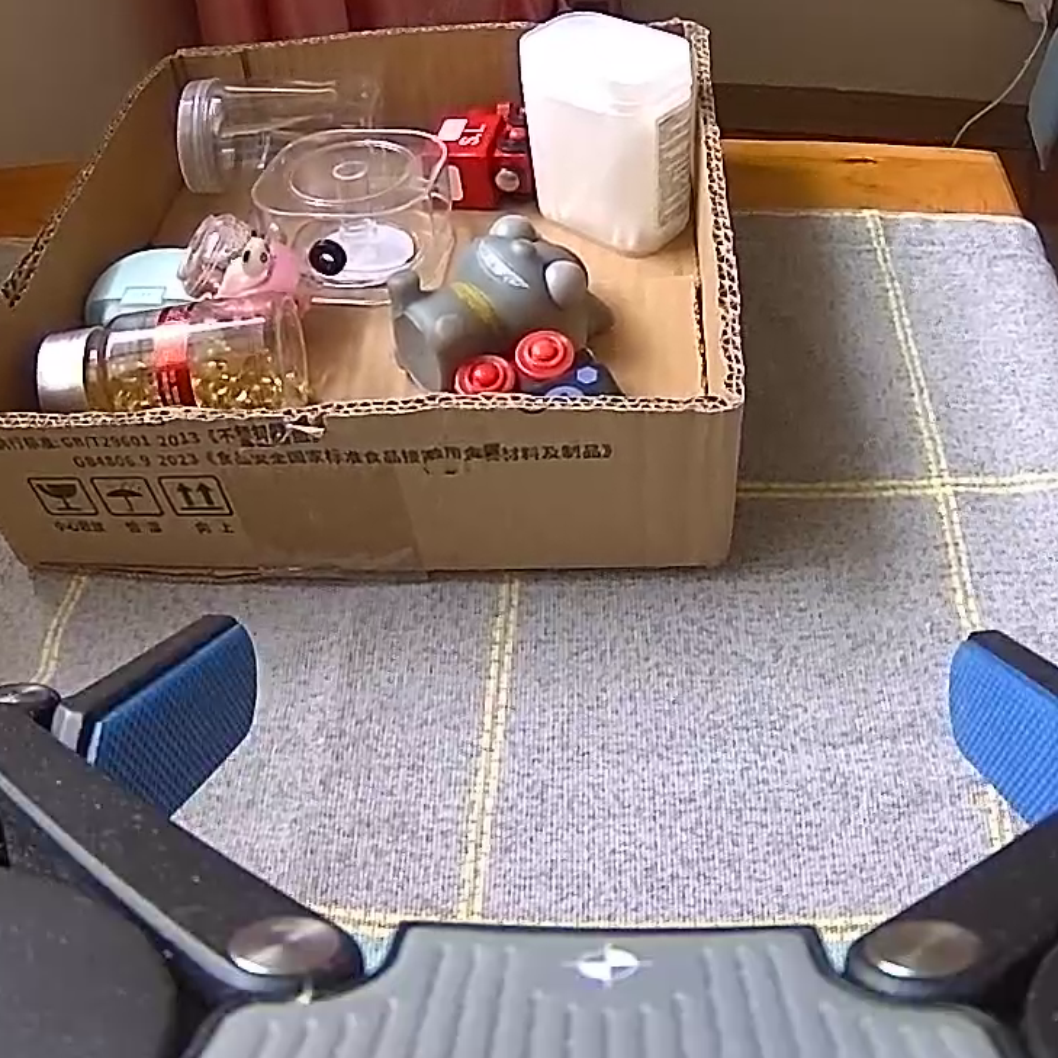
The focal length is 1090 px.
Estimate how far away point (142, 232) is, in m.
0.441
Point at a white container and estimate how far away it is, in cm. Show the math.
Position in the image: (607, 129)
Edges: (604, 15), (616, 250)
Size in pixels = √((616 - 604)² + (250 - 15)²) = 235 px
Real size ≈ 9.4 cm
Depth = focal length · real size / size in pixels = 1090 · 9.4 / 235 = 43.6 cm
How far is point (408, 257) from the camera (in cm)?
40.5
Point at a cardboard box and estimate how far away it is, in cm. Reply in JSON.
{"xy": [382, 492], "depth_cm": 30.9}
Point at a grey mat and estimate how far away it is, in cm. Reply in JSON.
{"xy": [933, 405], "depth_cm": 39.2}
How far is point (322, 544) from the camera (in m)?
0.327
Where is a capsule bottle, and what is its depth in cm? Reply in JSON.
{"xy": [179, 365], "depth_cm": 33.6}
